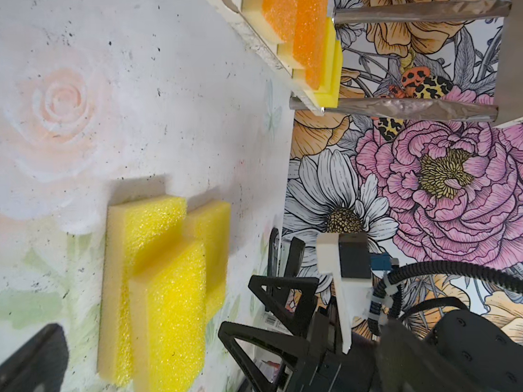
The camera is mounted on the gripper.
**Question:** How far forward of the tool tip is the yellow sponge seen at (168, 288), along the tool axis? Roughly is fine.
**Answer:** 9 centimetres.

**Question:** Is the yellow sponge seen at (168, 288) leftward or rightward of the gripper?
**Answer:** Left.

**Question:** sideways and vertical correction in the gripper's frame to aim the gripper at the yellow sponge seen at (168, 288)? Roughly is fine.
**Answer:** Left by 4 centimetres / down by 8 centimetres.

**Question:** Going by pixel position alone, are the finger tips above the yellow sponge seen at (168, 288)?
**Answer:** No.

